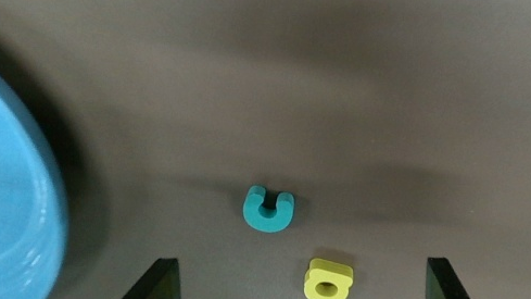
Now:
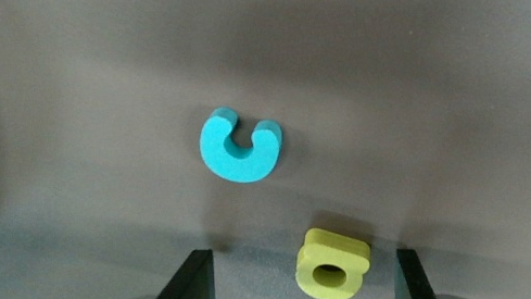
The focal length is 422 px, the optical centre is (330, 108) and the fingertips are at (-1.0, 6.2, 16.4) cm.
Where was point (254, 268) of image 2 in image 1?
[275, 285]
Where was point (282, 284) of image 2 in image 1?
[294, 295]
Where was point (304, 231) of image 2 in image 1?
[309, 259]
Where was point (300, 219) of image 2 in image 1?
[307, 252]
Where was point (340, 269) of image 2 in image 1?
[334, 285]
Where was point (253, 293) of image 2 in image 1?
out of view
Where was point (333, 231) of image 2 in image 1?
[328, 259]
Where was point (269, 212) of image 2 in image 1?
[286, 249]
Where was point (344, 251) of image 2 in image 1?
[336, 273]
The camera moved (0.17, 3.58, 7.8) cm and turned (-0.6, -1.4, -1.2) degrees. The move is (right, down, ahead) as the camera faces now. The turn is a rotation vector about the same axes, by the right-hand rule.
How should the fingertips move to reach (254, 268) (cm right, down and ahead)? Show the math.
In image 1: (275, 285)
Lens distortion: small
With the camera's turn undone = (275, 285) rotated by (0.6, 1.4, 1.2) degrees = (282, 278)
Disparity in x = 282 - 254 = 28 px
Pixels from centre = 282 - 330 = -48 px
Depth = (focal length × move right - pixels from centre × move ahead) / disparity = (422 × 0.17 - (-48) × 7.8) / 28 = (71.74 - (-374.4)) / 28 = 446.14 / 28 = 15.9 cm
Right of the camera = (x - centre x) × depth / focal length = (254 - 330) × 15.9 / 422 = -2.9 cm
Down from the camera = (y - centre y) × depth / focal length = (268 - 108) × 15.9 / 422 = 6.0 cm
Offset = (right, down, depth) - fingertips = (-2.9, 6.0, 15.9) - (-1.0, 6.2, 16.4) = (-1.9, -0.2, -0.5) cm
Between the fingers? yes
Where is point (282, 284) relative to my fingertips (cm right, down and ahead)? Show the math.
In image 1: (294, 295)
Lens distortion: small, but the parallax is too slight for a reliable depth
Depth ≈ 16.2 cm
Right of the camera = (x - centre x) × depth / focal length = (282 - 330) × 16.2 / 422 = -1.8 cm
Down from the camera = (y - centre y) × depth / focal length = (284 - 108) × 16.2 / 422 = 6.8 cm
Offset = (right, down, depth) - fingertips = (-1.8, 6.8, 16.2) - (-1.0, 6.2, 16.4) = (-0.8, 0.6, -0.2) cm
Between the fingers? yes
